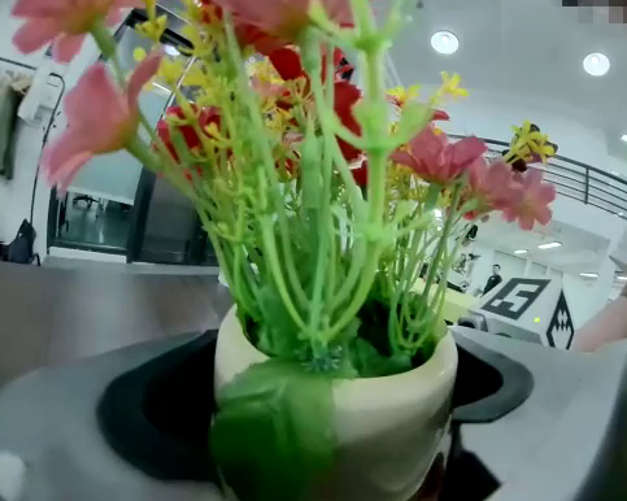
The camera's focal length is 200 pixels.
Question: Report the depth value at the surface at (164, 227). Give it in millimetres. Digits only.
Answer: 1993

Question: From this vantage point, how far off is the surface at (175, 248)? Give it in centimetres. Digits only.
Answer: 218.5

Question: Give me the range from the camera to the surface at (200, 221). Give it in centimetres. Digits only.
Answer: 231.1

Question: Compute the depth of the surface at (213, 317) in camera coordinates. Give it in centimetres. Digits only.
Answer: 42.5

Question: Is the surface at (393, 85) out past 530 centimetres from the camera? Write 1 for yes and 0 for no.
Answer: 0

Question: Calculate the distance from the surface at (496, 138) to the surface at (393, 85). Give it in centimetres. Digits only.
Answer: 249.4

